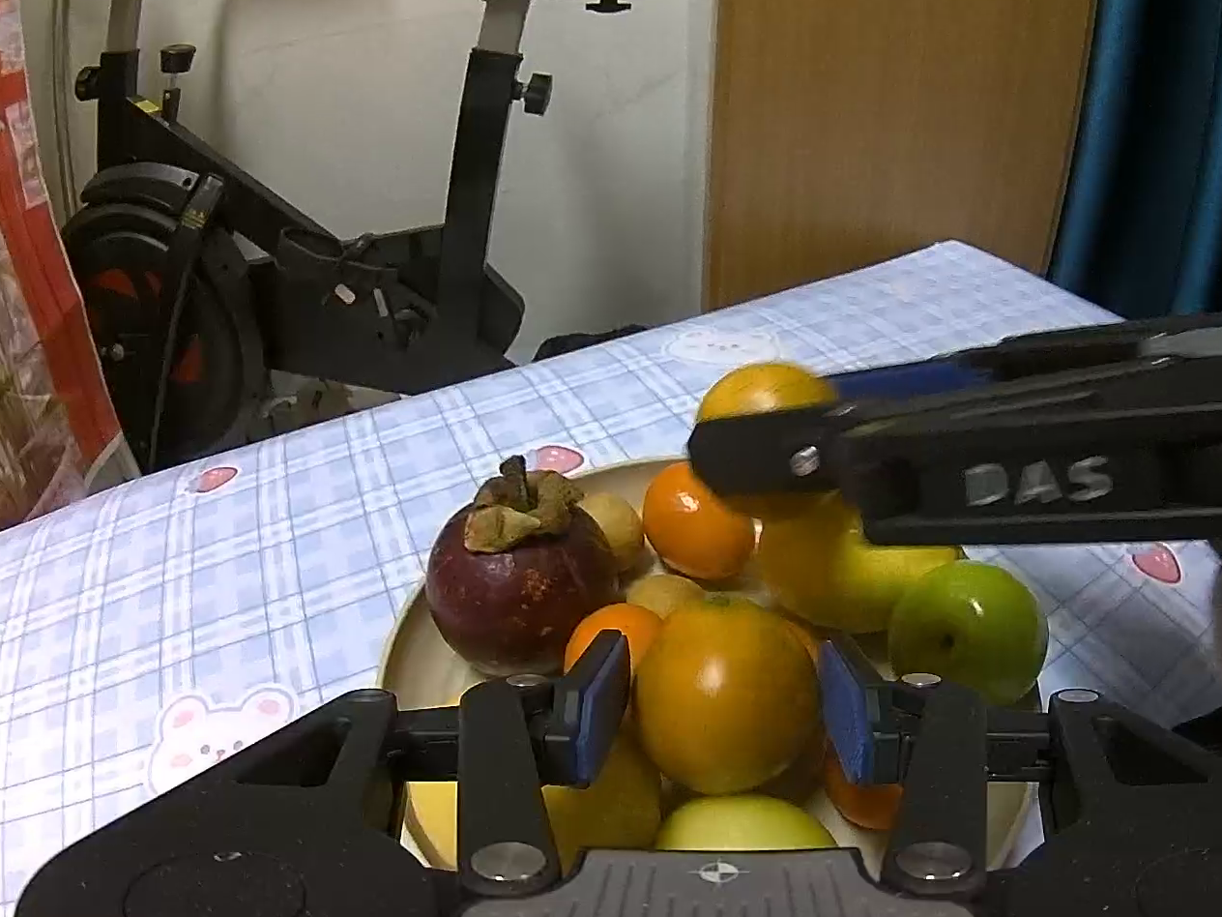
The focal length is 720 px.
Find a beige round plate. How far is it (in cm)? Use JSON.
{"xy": [420, 667], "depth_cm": 19.1}
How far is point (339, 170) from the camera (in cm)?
99.5
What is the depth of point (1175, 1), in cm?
40.8
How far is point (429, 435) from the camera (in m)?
0.317
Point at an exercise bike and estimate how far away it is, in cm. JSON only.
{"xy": [210, 283], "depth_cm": 79.1}
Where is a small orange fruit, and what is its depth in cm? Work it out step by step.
Pixel: (698, 537)
Opposite edges: (648, 489), (741, 571)
Span in the image = √((741 − 648)² + (571 − 489)²) = 124 px
Physical span ≈ 3.6 cm
Depth = focal length × physical span / span in the image = 720 × 3.6 / 124 = 20.9 cm
